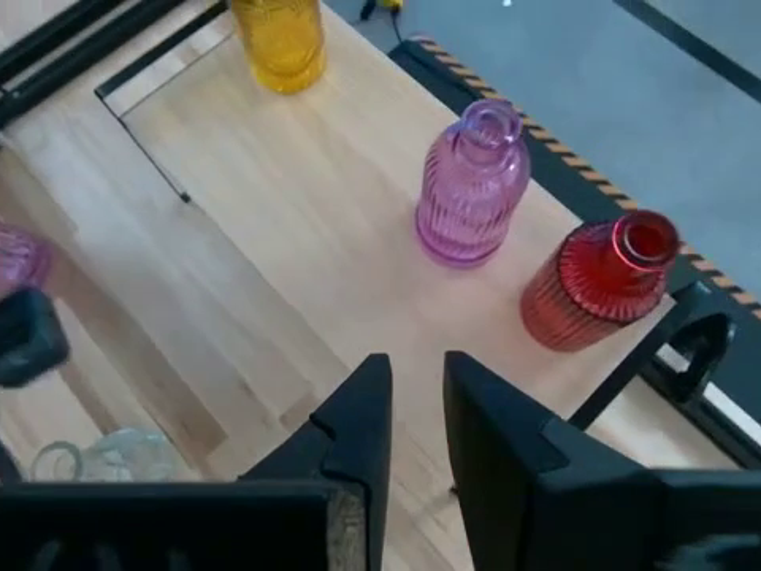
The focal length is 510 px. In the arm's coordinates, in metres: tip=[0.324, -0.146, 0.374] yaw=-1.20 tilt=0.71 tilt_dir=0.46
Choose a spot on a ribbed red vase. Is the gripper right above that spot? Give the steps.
Ribbed red vase: at (596, 287)
Where the gripper would land: (411, 440)
Error right in the picture: about 0.094 m
Error up in the picture: about 0.068 m
Picture right, in the arm's axes = (cos(yaw), sin(yaw)) = (cos(-1.20), sin(-1.20)) = (0.362, -0.932)
Picture up, in the arm's axes = (-sin(yaw), cos(yaw)) = (0.932, 0.362)
Move = error right * picture right + error up * picture up = 0.094 * (0.362, -0.932) + 0.068 * (0.932, 0.362) = (0.097, -0.063) m
Target = tip + move = (0.324, -0.146) + (0.097, -0.063) = (0.421, -0.209) m
Distance to move = sqrt(0.097^2 + (-0.063)^2) = 0.116 m
Lined up (within 0.02 m)? 0.116 >= 0.02, so no
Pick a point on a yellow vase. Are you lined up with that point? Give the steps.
Yellow vase: at (271, 32)
Where the gripper would land: (411, 440)
Error right in the picture: about -0.091 m
Error up in the picture: about 0.268 m
Picture right, in the arm's axes = (cos(yaw), sin(yaw)) = (cos(-1.20), sin(-1.20)) = (0.362, -0.932)
Picture up, in the arm's axes = (-sin(yaw), cos(yaw)) = (0.932, 0.362)
Move = error right * picture right + error up * picture up = -0.091 * (0.362, -0.932) + 0.268 * (0.932, 0.362) = (0.217, 0.182) m
Target = tip + move = (0.324, -0.146) + (0.217, 0.182) = (0.541, 0.036) m
Distance to move = sqrt(0.217^2 + 0.182^2) = 0.283 m
Lined up (within 0.02 m)? 0.283 >= 0.02, so no
